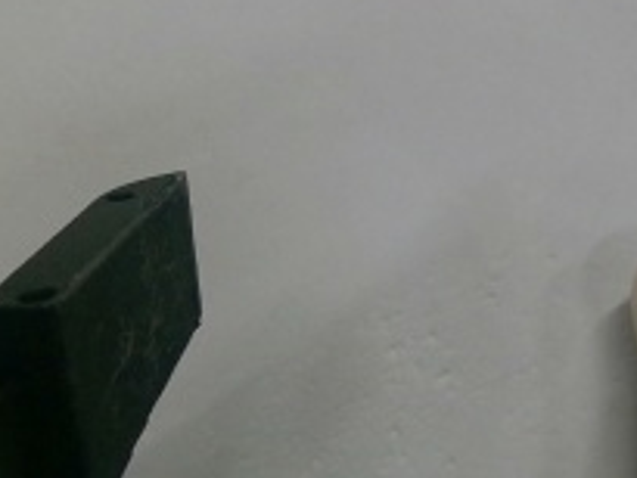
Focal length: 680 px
**Judging from the image, how far is the surface at (x=455, y=153) from the surface at (x=399, y=467)? Don't use digits.**
eight centimetres

**Of the surface at (x=492, y=445) and the surface at (x=455, y=153), is the latter farther from the camera? Yes or no?**
yes

**What's the length of the vector from the surface at (x=492, y=445) to the surface at (x=32, y=290)? Don't use digits.**
ten centimetres

**Roughly how far is the surface at (x=560, y=405) from the surface at (x=411, y=209) in the actual scene? Don't use digits.**
six centimetres

**Let me know the depth of the surface at (x=399, y=467). Don't use digits.**
thirteen centimetres

**What is the distance between the camera and the surface at (x=32, y=290)? Don't use digits.**
seven centimetres

**Compared with the surface at (x=560, y=405), is the surface at (x=411, y=209) farther from the camera? Yes or no?**
yes

